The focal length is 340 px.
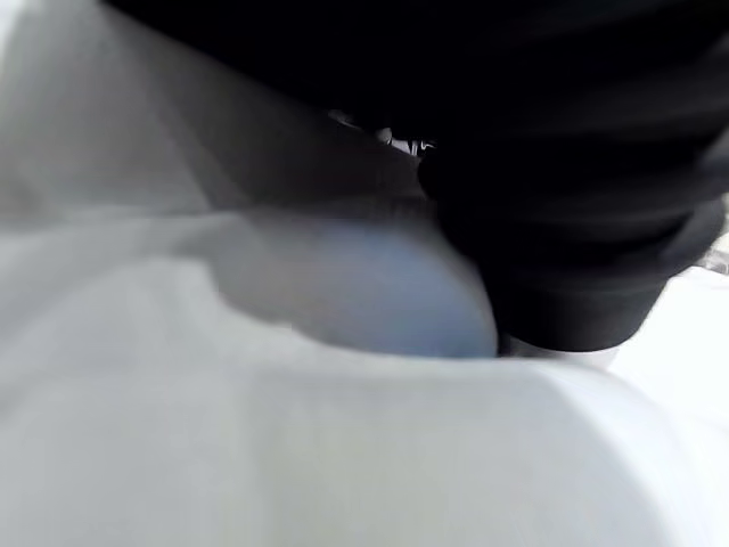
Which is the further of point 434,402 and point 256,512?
point 434,402

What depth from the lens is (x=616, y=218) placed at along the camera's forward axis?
6.6cm

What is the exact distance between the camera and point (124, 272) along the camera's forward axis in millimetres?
83

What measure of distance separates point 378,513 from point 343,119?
0.313 ft

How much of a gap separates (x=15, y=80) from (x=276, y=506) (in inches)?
4.17

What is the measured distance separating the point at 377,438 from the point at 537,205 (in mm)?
58

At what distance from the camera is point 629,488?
69 millimetres

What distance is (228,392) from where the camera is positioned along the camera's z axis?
7.3cm

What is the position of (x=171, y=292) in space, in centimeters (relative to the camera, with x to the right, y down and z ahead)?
(-4.9, 0.2, 8.3)

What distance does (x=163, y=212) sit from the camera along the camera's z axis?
9.3 centimetres

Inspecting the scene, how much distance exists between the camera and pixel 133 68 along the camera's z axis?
8.4cm

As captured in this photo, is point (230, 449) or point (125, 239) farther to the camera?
point (125, 239)

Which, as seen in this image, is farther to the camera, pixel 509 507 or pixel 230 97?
pixel 230 97

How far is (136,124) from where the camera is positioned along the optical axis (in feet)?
0.286

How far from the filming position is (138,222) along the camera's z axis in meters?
0.090

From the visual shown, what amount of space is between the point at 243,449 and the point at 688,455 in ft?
0.380

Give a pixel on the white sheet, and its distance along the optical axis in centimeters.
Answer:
(341,433), 7.0 centimeters

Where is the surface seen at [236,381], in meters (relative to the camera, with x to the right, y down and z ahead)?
(-0.030, 0.021, 0.074)
